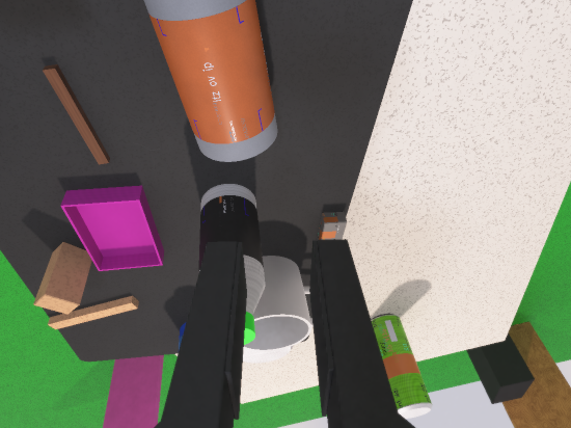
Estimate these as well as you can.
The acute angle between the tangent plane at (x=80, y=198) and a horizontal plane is 88 deg.
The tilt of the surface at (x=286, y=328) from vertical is 0 deg.
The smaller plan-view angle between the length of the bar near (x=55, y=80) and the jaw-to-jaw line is 84 deg.
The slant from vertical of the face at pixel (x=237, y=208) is 0 deg.
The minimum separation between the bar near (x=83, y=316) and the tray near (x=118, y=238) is 7.9cm.
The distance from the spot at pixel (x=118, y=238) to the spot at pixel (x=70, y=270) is 5.0cm.
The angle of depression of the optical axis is 42 deg.
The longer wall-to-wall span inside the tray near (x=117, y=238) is 9.0cm.
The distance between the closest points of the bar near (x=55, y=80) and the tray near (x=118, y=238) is 3.0cm.
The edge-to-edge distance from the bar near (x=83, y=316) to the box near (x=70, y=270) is 7.7cm.
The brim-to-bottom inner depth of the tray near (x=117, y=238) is 1.6cm.
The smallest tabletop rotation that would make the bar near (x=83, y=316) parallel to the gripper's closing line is 14 deg.
